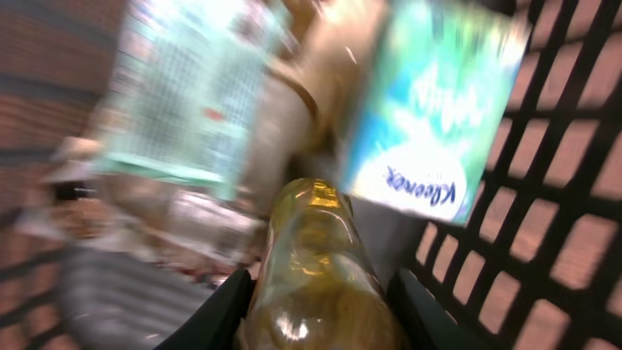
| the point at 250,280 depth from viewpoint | 8.9 centimeters |
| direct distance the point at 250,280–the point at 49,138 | 16.2 centimeters |
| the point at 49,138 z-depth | 17.4 centimeters |
